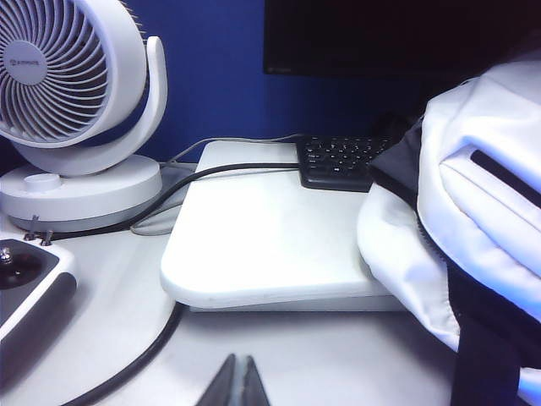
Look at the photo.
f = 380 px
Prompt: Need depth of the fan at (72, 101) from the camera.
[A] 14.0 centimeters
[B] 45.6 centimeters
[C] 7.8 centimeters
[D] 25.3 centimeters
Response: [B] 45.6 centimeters

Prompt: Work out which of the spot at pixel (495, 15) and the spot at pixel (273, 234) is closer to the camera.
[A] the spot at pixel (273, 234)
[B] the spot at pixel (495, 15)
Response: [A] the spot at pixel (273, 234)

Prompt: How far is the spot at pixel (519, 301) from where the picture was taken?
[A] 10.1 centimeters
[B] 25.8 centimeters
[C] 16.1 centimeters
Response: [B] 25.8 centimeters

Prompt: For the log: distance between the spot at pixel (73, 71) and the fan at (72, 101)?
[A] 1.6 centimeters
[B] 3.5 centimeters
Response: [B] 3.5 centimeters

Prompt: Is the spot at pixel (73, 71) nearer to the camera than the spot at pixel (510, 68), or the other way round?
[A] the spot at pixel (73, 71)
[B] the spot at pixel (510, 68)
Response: [B] the spot at pixel (510, 68)

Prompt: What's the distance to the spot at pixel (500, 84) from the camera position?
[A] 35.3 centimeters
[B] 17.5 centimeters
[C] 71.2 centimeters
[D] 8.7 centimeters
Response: [A] 35.3 centimeters

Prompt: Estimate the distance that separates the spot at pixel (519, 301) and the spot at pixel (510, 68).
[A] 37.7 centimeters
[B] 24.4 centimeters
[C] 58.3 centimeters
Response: [B] 24.4 centimeters

